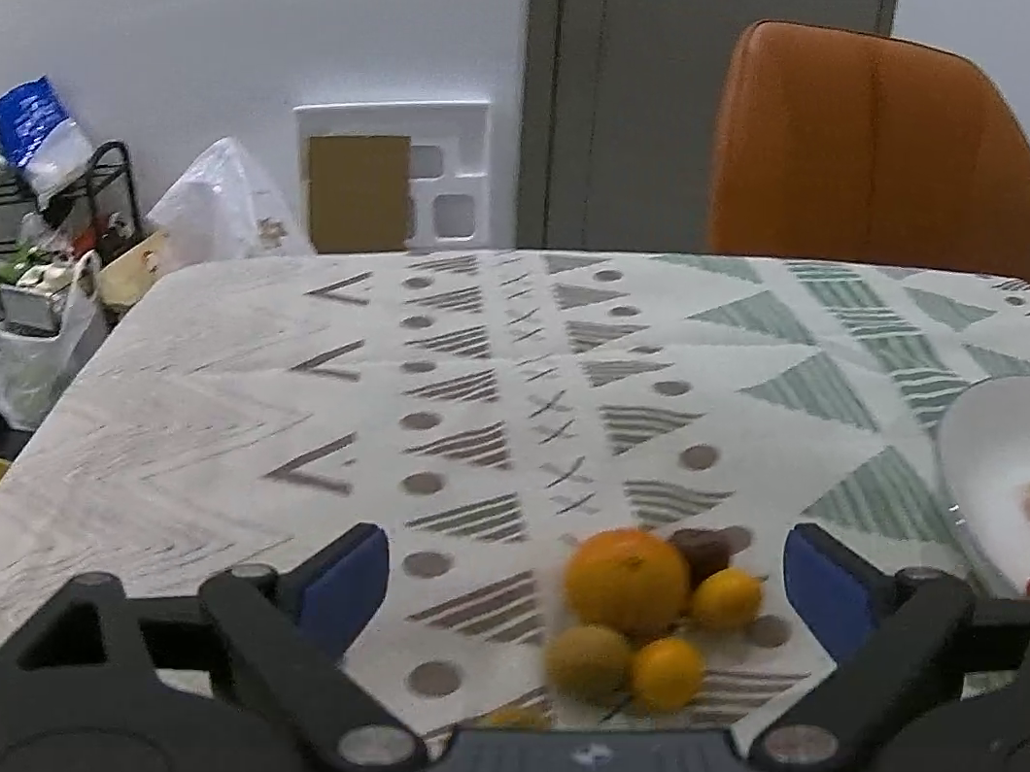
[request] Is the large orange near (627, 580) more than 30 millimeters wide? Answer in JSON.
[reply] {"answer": true}
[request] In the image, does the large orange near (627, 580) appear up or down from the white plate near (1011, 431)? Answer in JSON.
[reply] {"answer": "down"}
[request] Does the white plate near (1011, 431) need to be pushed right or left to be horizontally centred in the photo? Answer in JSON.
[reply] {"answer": "left"}
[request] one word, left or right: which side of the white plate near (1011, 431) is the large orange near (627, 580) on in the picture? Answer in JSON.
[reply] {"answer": "left"}
